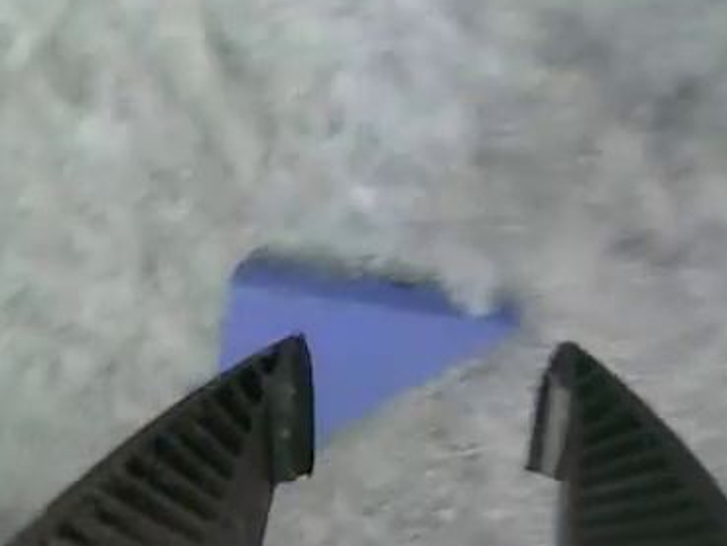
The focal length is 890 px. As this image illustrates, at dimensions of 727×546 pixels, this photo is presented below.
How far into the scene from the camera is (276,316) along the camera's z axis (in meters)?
0.155

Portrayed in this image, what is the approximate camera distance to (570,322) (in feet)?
0.520

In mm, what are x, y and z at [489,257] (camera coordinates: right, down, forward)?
(21, -3, 152)

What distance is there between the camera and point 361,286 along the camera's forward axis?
155mm

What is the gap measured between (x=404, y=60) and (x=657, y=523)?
74mm

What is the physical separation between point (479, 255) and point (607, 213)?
0.072ft

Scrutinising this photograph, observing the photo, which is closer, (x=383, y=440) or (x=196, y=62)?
(x=196, y=62)

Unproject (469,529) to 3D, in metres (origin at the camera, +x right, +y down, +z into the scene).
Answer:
(0.022, 0.052, 0.188)

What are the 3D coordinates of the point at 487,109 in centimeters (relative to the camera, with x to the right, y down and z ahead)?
(1.9, -2.5, 13.7)

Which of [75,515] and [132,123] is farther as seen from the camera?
[132,123]

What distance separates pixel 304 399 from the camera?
0.398 ft

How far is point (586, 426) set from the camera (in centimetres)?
11.1

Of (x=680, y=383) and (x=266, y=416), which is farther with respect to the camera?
(x=680, y=383)

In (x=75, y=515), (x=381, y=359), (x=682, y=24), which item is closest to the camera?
(x=75, y=515)

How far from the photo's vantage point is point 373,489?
0.600 feet

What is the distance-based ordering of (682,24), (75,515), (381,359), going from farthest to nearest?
(381,359) → (682,24) → (75,515)

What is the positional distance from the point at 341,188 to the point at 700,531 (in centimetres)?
7.6

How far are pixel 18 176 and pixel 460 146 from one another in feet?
0.238

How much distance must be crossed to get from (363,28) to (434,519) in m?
0.104

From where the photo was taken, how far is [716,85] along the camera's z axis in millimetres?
134

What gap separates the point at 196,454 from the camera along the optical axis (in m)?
0.106

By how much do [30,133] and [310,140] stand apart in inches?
1.77

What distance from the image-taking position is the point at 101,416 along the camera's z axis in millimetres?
176
